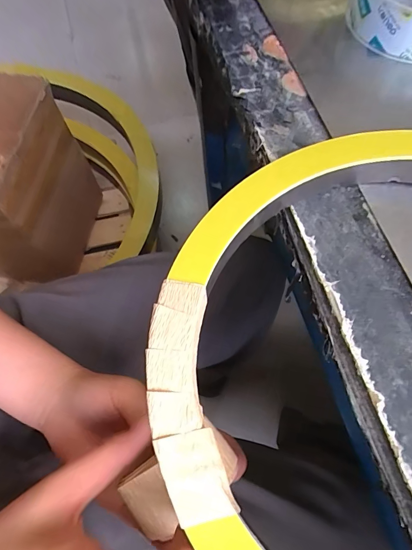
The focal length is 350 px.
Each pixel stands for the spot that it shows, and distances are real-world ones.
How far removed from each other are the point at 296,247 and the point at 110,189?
938 mm

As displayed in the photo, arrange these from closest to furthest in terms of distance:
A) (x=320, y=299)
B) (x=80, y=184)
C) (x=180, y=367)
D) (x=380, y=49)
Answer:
(x=180, y=367), (x=320, y=299), (x=380, y=49), (x=80, y=184)

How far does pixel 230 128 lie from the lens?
1.483 ft

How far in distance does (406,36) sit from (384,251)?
0.148 m

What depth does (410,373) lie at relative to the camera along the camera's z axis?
0.467 ft

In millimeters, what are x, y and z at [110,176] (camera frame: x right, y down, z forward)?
(-258, -258, 1010)

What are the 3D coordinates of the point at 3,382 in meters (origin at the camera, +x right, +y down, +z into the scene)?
(-0.148, 0.081, 0.256)

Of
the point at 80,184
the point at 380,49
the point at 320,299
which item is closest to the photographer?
the point at 320,299

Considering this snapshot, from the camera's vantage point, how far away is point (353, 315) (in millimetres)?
156

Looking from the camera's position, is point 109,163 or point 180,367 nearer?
point 180,367

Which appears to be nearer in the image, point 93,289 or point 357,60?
point 357,60

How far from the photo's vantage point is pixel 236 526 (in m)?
0.108

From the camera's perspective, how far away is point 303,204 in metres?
0.189

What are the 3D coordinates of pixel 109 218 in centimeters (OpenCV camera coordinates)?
(-26.1, -14.4, 99.7)

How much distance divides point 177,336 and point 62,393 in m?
0.145

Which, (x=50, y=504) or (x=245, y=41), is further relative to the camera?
(x=245, y=41)

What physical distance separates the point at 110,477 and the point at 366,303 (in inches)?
5.85

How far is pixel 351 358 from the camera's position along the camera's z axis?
14.9 centimetres

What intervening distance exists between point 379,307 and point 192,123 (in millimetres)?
1153

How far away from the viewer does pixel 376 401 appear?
138mm

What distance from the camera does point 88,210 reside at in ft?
3.116

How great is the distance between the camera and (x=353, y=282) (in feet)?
0.540

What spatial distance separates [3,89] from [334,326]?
82.9 cm
